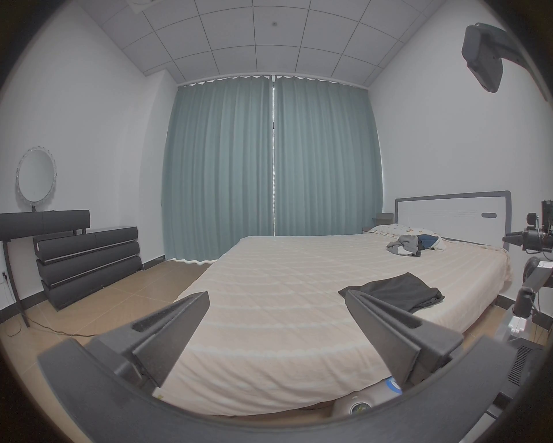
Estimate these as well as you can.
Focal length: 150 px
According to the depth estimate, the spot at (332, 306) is 0.377 m from the camera.
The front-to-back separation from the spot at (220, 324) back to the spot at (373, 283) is 0.149 m.
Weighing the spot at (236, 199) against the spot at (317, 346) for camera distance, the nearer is the spot at (317, 346).
